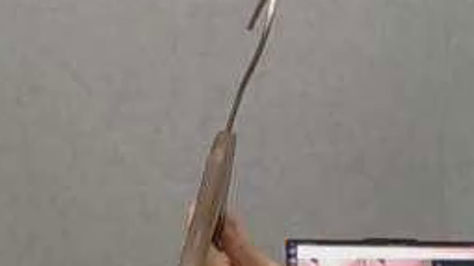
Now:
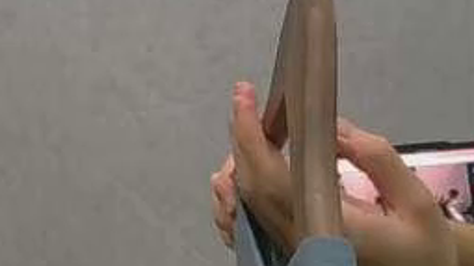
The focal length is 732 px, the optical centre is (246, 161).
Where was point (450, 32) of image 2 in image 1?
[427, 142]
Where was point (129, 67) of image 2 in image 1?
[137, 146]
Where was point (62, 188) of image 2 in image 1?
[63, 250]
